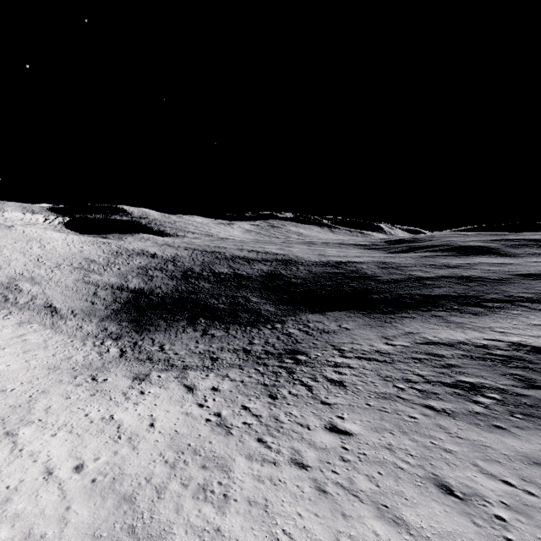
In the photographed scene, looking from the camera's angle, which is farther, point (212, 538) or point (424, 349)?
point (424, 349)

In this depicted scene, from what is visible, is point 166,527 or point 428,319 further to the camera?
point 428,319

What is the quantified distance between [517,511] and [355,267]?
64.8 metres

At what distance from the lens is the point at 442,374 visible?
18578mm

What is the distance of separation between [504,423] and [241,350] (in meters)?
22.4

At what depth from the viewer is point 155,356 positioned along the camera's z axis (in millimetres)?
30344

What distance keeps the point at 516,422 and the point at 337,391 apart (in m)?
8.68

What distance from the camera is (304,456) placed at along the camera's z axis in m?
11.2

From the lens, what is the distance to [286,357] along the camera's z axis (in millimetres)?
26219

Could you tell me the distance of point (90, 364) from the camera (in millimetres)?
28312

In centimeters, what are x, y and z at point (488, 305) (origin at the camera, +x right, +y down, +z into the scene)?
(2731, 440, 3394)

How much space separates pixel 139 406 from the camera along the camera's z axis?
17516mm

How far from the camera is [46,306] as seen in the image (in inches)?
1789

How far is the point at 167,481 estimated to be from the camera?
32.9ft

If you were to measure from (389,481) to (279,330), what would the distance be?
86.6 feet

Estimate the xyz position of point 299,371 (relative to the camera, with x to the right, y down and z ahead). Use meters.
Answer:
(2.39, 8.26, 22.12)

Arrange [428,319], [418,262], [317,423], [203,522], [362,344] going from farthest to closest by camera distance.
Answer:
[418,262], [428,319], [362,344], [317,423], [203,522]

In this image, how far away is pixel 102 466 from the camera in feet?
36.1

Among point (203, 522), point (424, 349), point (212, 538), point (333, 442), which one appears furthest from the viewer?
point (424, 349)

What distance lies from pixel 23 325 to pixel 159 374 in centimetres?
2831

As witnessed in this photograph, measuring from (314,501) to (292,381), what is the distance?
11.3 m

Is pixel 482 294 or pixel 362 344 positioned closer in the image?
pixel 362 344

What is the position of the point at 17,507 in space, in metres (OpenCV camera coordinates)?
(-8.05, 7.54, 8.60)
